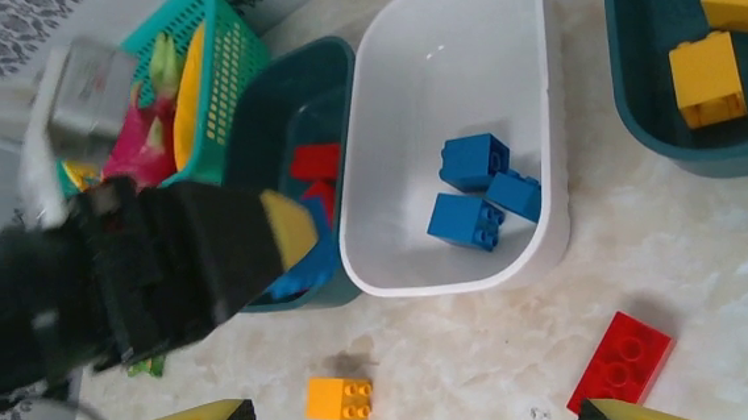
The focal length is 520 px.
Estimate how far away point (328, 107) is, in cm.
53.3
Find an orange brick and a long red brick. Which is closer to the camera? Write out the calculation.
Orange brick: at (339, 399), depth ≈ 38.9 cm
Long red brick: at (620, 364), depth ≈ 28.8 cm
Compare the depths: 28.8 < 38.9
Closer to the camera: long red brick
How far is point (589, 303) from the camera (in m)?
0.329
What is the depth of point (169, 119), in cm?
62.4
